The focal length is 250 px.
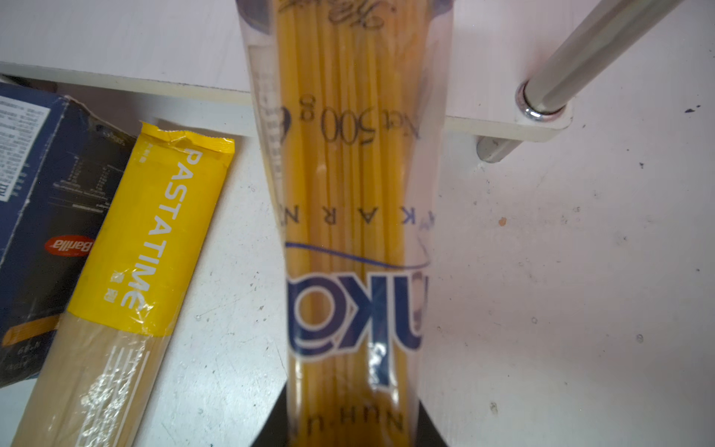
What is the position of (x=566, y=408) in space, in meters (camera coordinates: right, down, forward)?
(0.169, 0.132, 0.191)

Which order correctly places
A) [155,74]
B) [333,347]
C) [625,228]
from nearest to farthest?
[333,347] → [155,74] → [625,228]

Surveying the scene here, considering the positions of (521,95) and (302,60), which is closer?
(302,60)

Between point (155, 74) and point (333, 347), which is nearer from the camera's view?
point (333, 347)

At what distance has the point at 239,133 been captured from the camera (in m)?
0.244

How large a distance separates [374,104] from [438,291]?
18.3cm

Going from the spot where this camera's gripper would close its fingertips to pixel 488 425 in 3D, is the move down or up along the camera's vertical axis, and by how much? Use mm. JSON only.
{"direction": "down", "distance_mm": 94}

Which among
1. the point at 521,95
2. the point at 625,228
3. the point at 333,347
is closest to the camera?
the point at 333,347

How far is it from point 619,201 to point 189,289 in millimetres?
382

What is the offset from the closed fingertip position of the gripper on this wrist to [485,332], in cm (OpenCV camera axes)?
(11.2, 3.2, 10.8)

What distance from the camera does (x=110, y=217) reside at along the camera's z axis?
20.1 cm

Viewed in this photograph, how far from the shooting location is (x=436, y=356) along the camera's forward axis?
0.201 meters

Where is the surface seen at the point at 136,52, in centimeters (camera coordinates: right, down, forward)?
(-16.1, -12.3, 19.3)

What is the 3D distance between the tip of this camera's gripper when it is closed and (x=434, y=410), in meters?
0.148

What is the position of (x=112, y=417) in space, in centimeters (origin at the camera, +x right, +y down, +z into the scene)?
(-16.9, 13.1, 18.1)

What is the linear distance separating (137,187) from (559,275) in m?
0.355

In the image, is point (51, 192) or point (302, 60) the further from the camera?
point (51, 192)

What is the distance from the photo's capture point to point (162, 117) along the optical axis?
25.1 cm

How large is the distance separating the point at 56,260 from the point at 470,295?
32.1 centimetres

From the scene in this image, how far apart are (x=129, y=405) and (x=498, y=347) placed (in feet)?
0.939

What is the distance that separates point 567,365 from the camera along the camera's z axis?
7.74 inches

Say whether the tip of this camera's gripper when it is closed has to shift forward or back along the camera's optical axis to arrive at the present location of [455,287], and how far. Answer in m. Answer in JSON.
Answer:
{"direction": "forward", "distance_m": 0.115}

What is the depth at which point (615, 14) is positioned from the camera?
0.112 meters

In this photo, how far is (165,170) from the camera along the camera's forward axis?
208 mm

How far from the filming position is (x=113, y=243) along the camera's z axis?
19.6cm

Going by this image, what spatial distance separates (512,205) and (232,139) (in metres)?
0.265

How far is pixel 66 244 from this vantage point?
0.625 feet
